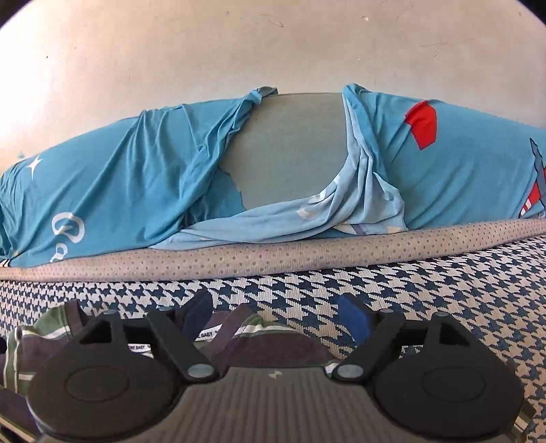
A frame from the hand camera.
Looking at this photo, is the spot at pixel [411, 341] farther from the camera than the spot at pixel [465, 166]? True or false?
false
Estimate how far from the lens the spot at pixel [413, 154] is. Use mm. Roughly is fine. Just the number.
247
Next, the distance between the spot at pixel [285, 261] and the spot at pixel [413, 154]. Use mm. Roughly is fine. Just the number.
188
